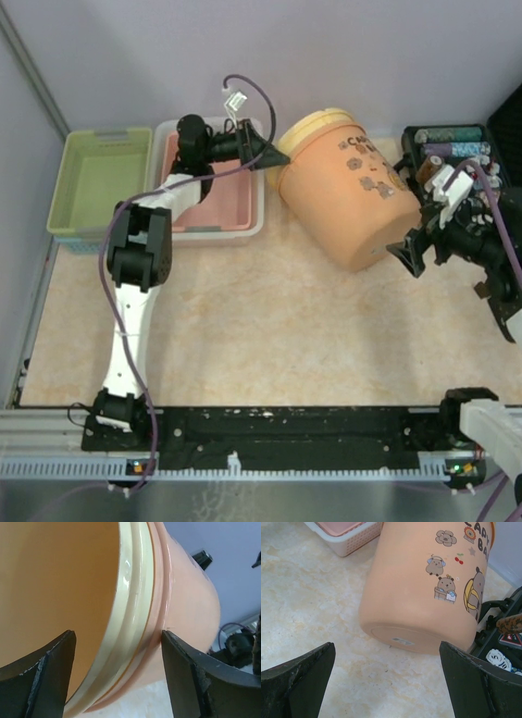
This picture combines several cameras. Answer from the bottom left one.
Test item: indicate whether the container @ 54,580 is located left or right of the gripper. Left.
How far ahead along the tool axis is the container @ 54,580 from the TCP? About 95mm.
